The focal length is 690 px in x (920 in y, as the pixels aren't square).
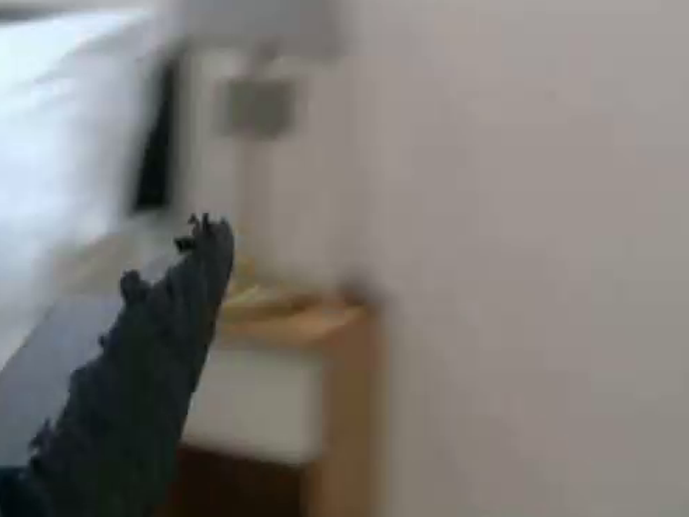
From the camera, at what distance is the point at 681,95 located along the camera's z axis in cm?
118.8

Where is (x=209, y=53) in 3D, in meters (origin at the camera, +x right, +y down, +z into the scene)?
(-0.280, -0.330, 1.520)

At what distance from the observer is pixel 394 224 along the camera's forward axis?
1.42 meters

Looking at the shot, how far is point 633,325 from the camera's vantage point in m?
1.25

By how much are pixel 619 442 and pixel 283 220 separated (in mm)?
784

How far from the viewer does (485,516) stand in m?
1.38

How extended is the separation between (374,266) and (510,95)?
388mm

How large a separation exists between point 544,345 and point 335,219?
48.2 cm

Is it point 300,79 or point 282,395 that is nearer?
point 282,395

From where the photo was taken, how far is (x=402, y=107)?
4.598 ft

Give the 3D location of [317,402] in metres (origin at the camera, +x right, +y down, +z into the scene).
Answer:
(-0.039, 0.177, 1.138)

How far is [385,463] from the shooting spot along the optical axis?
1458 millimetres

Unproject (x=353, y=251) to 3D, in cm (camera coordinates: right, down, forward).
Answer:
(2.6, -1.1, 146.1)

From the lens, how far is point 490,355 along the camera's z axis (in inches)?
53.49

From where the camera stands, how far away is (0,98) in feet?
4.55

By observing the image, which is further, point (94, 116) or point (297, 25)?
point (94, 116)

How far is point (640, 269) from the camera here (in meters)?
1.24

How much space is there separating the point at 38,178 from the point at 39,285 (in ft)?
1.14

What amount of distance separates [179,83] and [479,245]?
719 mm

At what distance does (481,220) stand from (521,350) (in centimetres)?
21.4
